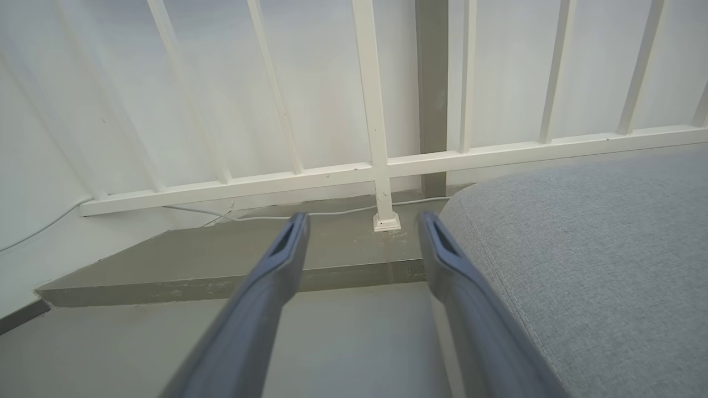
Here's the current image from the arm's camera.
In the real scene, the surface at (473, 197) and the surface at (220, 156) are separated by 23.4 inches, point to point.
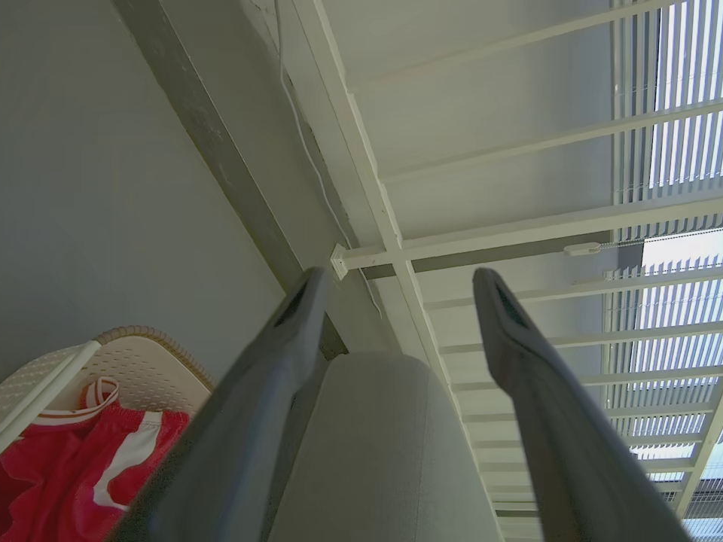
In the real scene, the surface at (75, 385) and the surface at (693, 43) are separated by 45.7 inches, point to point.
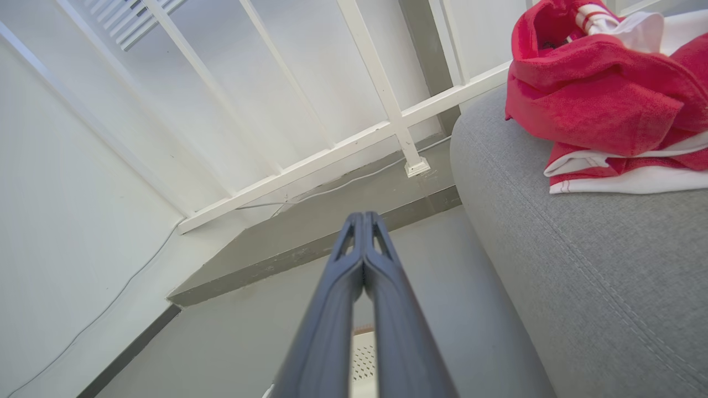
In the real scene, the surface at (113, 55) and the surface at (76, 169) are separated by 14.0 inches, point to point.
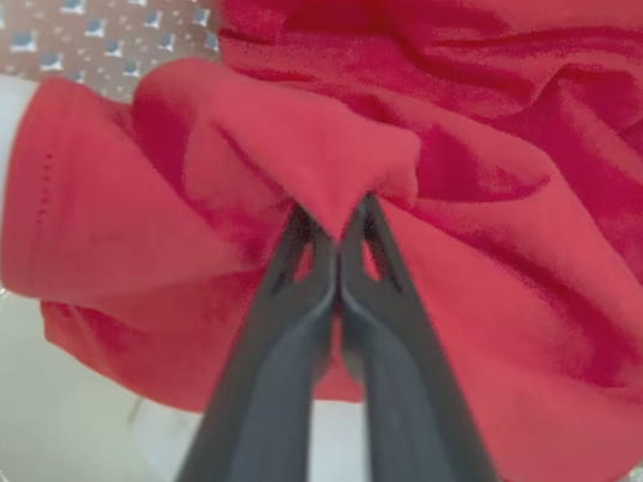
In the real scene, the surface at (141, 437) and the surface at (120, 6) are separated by 5.1 inches, point to point.
